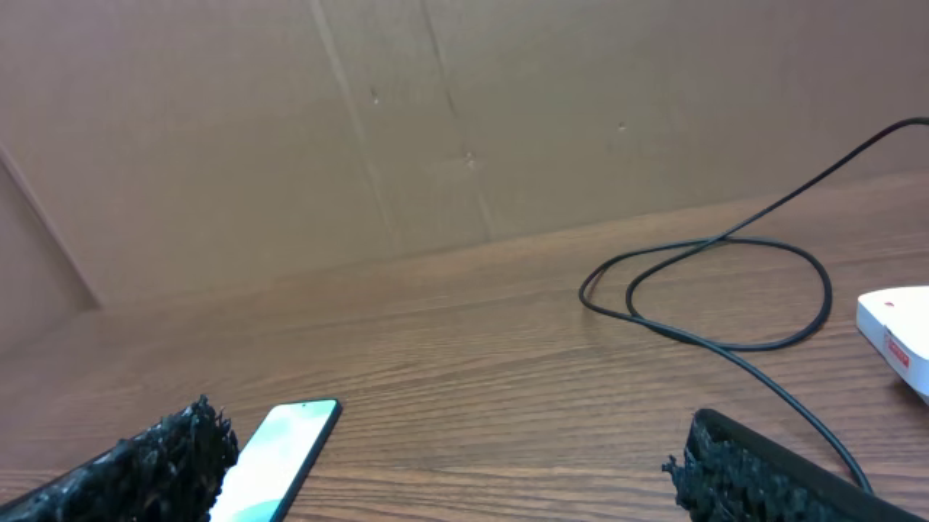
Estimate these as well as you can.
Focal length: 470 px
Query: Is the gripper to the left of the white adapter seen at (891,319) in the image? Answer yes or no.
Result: Yes.
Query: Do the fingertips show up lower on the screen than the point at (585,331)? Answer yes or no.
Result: Yes.
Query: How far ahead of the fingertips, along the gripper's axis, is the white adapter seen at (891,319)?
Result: 17 cm from the fingertips.
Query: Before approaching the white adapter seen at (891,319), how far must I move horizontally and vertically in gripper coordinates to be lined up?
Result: It's 26 cm right and 8 cm down in the gripper's frame.
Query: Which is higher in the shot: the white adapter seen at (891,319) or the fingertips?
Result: The white adapter seen at (891,319) is higher in the shot.
